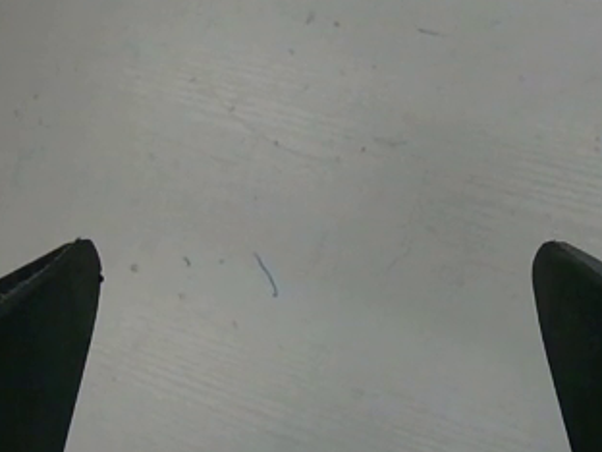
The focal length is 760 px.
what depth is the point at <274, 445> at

It's roughly 369 millimeters from the lens.

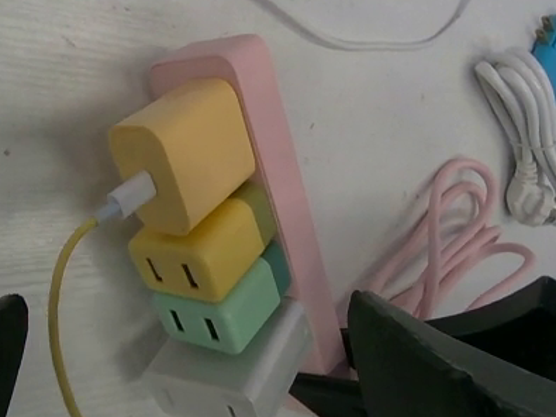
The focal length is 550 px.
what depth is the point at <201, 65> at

It's roughly 199 millimeters from the lens.

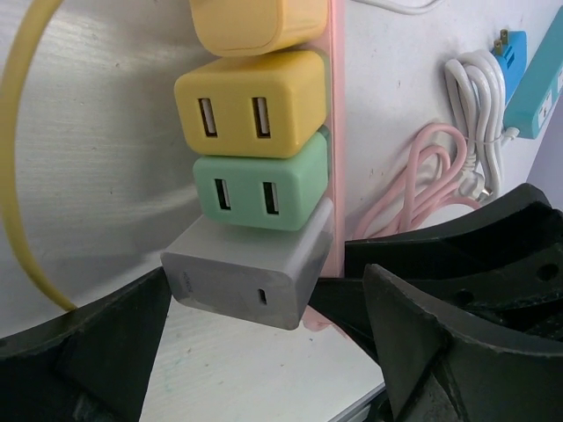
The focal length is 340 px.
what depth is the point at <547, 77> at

It's roughly 379 millimeters from the lens.

